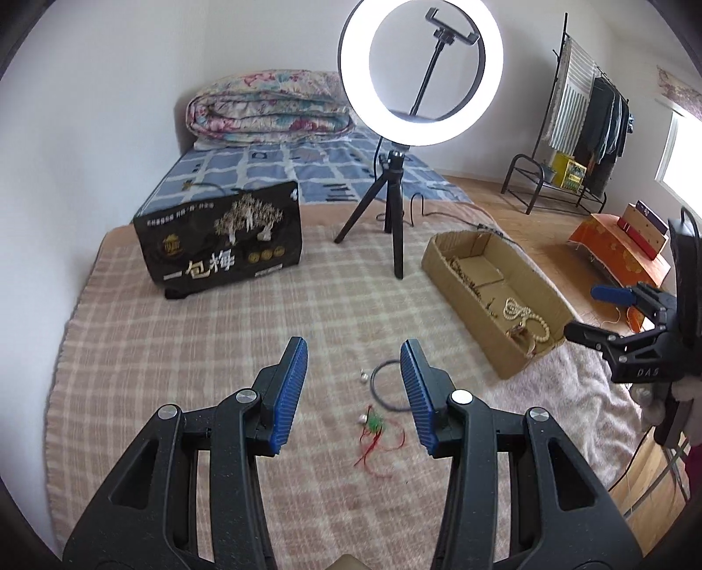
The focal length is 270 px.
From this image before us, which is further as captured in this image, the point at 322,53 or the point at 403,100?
the point at 403,100

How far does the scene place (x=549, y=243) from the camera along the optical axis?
136.7 cm

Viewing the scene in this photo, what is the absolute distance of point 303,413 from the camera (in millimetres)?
265

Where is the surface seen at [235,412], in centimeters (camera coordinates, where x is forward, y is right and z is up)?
(6.8, -3.5, -4.1)

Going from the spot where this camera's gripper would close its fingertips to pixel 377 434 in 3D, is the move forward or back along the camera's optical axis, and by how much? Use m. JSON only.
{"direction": "forward", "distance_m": 0.124}

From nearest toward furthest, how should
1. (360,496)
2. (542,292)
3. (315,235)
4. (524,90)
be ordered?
(360,496)
(542,292)
(315,235)
(524,90)

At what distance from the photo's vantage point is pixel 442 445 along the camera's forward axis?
6.4cm

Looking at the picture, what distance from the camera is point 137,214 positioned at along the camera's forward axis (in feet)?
1.803

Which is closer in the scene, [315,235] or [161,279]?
[161,279]

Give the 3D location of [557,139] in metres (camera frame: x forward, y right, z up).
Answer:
(1.383, 1.547, 1.028)

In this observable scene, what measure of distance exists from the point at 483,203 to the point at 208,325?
176.7 cm

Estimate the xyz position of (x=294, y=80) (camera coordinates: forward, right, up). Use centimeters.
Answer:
(84.1, -22.3, 76.9)

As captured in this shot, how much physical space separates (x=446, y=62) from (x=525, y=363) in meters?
1.856

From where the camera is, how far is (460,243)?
482 mm

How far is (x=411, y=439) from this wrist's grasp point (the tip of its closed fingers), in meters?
0.201

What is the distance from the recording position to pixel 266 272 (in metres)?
0.409

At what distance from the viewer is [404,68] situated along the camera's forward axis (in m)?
1.288

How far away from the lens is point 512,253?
0.450m

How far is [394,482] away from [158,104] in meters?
1.107

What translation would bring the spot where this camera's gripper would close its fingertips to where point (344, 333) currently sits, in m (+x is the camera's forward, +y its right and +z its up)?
(0.222, -0.009, -0.041)

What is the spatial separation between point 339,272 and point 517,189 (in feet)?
7.480

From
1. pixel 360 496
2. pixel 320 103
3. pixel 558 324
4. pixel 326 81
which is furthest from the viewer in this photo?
pixel 320 103

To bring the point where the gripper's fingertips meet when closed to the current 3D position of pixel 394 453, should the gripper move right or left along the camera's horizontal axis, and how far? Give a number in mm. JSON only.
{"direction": "right", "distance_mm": 46}

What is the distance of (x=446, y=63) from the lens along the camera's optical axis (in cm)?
128.4

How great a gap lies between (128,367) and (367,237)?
47.0 cm

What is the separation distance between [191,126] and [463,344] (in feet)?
3.747

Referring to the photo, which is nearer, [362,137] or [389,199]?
[389,199]
